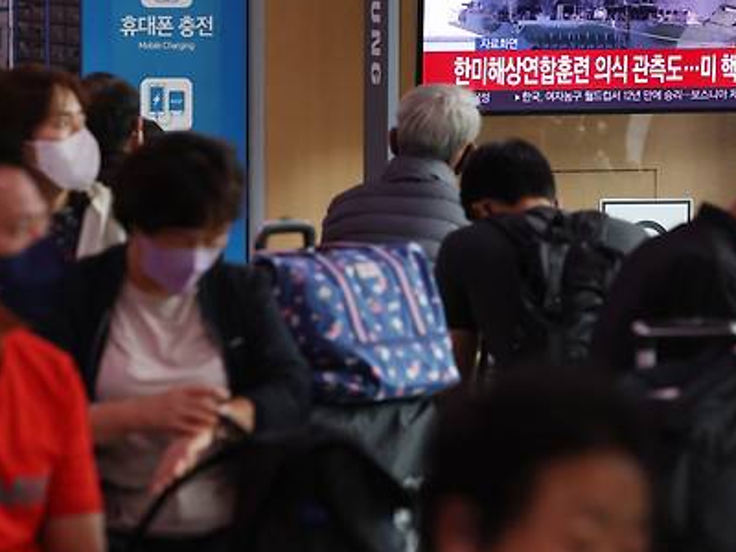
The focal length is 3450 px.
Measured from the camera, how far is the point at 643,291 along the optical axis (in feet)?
20.7

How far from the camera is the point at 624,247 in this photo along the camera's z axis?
28.4 ft

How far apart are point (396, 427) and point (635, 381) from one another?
1.61 m

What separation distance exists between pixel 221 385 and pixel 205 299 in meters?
0.16

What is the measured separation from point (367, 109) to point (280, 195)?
115 centimetres

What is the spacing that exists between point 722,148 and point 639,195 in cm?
42

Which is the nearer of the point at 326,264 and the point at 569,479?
the point at 569,479

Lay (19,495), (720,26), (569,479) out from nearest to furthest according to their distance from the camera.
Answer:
(569,479) < (19,495) < (720,26)

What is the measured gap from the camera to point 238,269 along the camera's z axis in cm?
636

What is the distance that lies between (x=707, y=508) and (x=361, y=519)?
0.55 meters

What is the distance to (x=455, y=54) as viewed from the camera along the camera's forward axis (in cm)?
1332

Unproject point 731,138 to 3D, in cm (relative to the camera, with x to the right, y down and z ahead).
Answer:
(152, -57, 1437)

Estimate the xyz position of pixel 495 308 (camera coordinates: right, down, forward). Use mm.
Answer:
(313, 79, 8431)

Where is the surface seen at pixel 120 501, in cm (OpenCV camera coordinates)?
(-43, 40, 606)

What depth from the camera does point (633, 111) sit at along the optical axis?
13614 mm

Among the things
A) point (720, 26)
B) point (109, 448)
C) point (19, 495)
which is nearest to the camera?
point (19, 495)

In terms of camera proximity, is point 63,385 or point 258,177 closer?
point 63,385

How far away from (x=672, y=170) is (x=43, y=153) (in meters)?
7.07

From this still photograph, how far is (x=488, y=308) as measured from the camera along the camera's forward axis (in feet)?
27.7

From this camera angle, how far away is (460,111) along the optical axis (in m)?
9.73

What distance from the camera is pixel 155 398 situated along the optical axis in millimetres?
5893

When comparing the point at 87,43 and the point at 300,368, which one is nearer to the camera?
the point at 300,368

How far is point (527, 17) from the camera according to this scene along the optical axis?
525 inches
